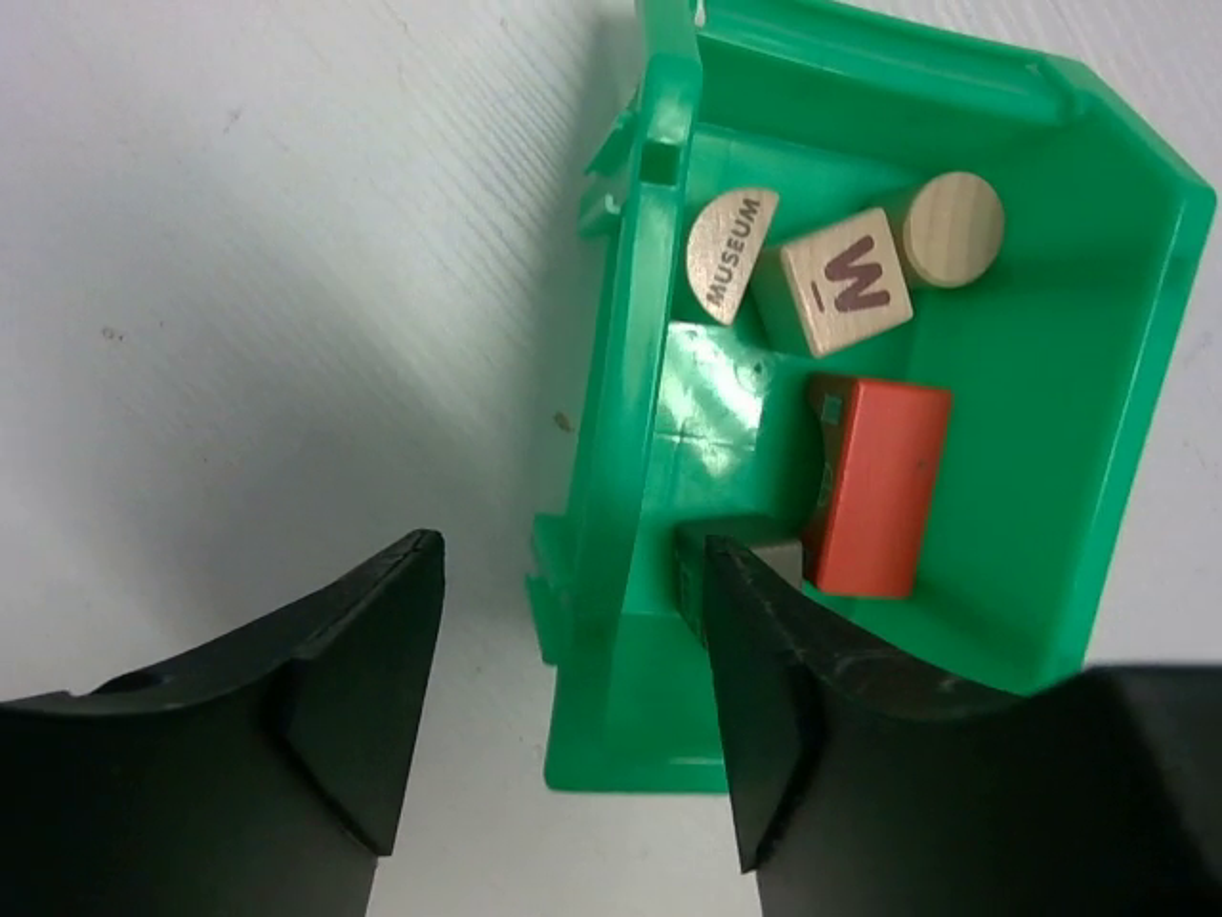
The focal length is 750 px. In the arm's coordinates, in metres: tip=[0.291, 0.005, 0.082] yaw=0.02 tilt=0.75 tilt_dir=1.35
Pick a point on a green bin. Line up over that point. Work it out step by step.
Green bin: at (621, 574)
Going straight down, the gripper lands at: (569, 550)
Offset right in the image ~ 0.009 m
Offset up in the image ~ -0.002 m
Image right, in the arm's axes = (cos(yaw), sin(yaw)) = (cos(0.02), sin(0.02)) = (1.000, 0.020)
Image up, in the arm's axes = (-sin(yaw), cos(yaw)) = (-0.020, 1.000)
Move = offset right * image right + offset up * image up = 0.009 * (1.000, 0.020) + (-0.002) * (-0.020, 1.000) = (0.009, -0.002) m
Goal = tip + move = (0.291, 0.005) + (0.009, -0.002) = (0.300, 0.003) m
Length of the move = sqrt(0.009**2 + (-0.002)**2) = 0.009 m
Lined up before moving (within 0.02 m)? 0.009 < 0.02, so yes
